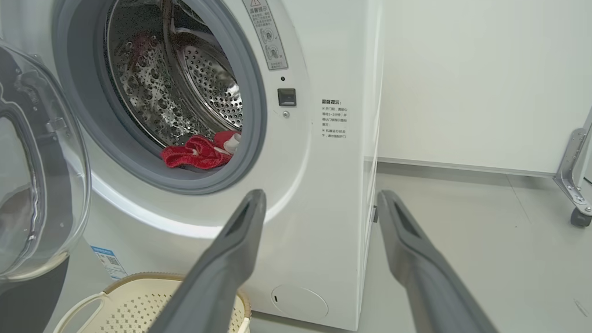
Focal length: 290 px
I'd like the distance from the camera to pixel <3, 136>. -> Looks like 9.7 in.
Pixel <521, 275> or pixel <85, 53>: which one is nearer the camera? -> That would be pixel <85, 53>.
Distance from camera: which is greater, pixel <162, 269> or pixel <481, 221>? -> Pixel <481, 221> is further away.
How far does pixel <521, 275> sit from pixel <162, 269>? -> The distance is about 29.7 in.
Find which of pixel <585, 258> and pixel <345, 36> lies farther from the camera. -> Pixel <585, 258> sits farther back.
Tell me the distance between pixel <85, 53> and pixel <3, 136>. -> I'd say 9.0 in.
